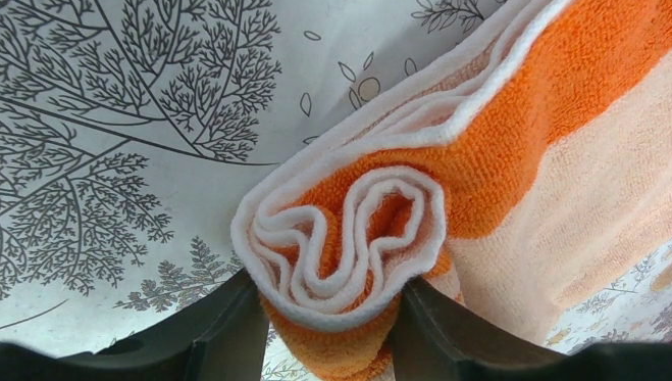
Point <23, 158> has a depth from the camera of 98 mm.
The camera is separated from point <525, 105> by 125 mm.
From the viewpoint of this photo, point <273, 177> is 127 mm away.
